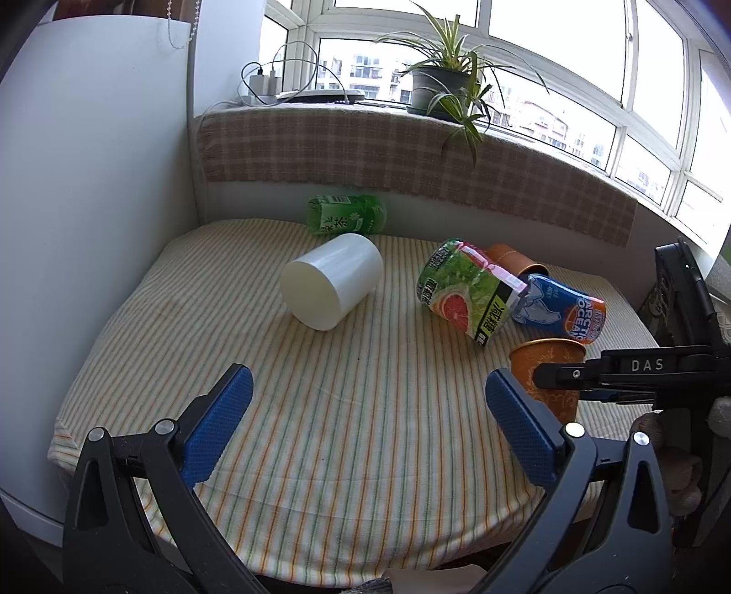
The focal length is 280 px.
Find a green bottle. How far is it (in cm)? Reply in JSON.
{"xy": [345, 220], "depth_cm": 40.3}
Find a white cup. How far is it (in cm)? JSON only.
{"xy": [331, 281], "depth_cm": 23.4}
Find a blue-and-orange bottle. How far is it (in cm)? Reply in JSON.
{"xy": [562, 311], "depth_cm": 26.8}
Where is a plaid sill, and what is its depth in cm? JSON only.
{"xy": [411, 160], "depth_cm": 41.3}
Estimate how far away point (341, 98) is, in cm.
57.0
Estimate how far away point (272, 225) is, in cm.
42.7
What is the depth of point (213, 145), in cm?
39.4
